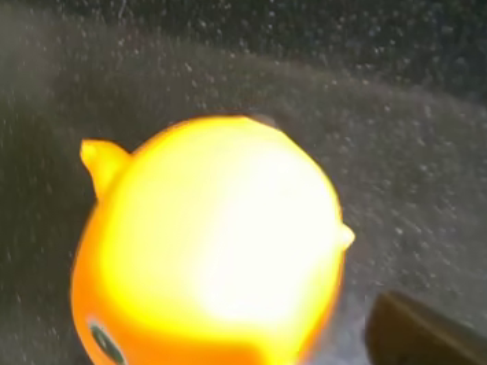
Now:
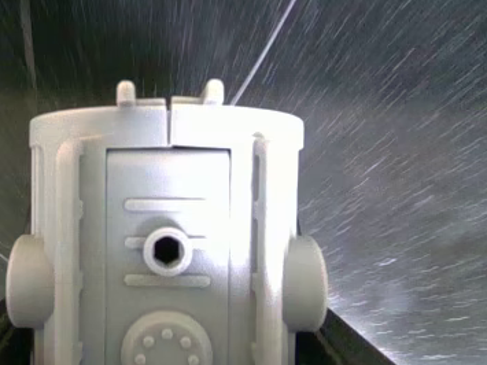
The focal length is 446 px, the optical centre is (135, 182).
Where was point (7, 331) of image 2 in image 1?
on the gripper
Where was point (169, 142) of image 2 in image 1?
out of view
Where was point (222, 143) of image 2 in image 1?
out of view
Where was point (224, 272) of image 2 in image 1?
out of view
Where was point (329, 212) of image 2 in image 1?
out of view
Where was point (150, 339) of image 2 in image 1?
out of view
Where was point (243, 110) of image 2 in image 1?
out of view
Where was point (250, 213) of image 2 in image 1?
out of view
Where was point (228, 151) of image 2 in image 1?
out of view
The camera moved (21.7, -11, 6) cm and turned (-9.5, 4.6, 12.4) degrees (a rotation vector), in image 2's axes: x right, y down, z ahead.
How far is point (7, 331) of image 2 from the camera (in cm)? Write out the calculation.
Match in image 1: it moves with the camera, so can't triangulate
Depth ≈ 7.2 cm
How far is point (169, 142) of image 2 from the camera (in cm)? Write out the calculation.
Match in image 1: out of view, so can't triangulate
Depth ≈ 7.2 cm
